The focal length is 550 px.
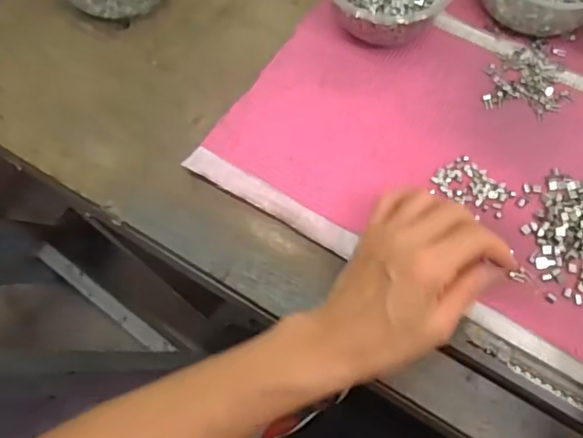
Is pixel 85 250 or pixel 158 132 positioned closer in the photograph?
pixel 158 132

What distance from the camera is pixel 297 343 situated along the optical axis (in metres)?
0.33

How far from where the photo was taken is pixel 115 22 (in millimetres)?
489

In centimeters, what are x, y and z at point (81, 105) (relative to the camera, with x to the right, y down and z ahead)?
(-16.5, -9.3, 46.5)

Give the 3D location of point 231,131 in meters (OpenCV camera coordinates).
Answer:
(-0.044, -0.069, 0.433)

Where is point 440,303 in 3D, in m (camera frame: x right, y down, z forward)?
(0.089, 0.049, 0.324)

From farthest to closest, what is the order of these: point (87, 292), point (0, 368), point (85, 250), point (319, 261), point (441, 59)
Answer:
point (85, 250) > point (87, 292) > point (0, 368) > point (441, 59) > point (319, 261)

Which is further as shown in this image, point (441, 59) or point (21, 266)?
point (21, 266)

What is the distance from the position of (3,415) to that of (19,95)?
11.96 inches

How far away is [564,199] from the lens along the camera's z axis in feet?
1.28

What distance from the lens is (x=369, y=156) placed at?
42.1 centimetres

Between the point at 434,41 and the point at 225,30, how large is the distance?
183mm

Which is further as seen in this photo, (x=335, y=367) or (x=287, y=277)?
(x=287, y=277)

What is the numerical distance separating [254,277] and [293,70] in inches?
6.62

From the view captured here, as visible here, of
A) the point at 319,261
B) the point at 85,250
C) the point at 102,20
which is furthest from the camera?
the point at 85,250

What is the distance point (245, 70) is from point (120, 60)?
0.337 feet

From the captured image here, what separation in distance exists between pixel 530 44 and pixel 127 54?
1.130ft

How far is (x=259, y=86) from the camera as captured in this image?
0.45m

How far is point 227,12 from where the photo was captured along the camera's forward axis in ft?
1.61

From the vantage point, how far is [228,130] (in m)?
0.43

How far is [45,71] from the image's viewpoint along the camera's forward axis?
48.1cm

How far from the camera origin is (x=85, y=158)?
443mm

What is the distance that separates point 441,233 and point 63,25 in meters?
0.37
